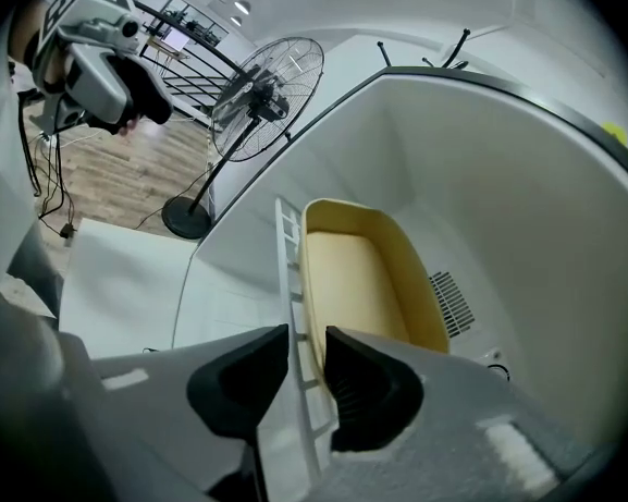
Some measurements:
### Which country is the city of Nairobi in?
Kenya

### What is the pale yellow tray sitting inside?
A large white compartment

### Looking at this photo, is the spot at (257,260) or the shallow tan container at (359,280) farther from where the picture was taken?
The spot at (257,260).

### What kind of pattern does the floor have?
The floor has a light brown wood-grain pattern.

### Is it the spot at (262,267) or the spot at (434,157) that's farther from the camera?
The spot at (262,267).

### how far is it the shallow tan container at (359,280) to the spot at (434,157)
0.153 m.

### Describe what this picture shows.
A gripper with black fingertips reaches toward a pale yellow tray beside a white rack in a large white compartment, with a standing fan and a wood-look floor in the background.

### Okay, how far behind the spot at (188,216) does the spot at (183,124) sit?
0.459 m.

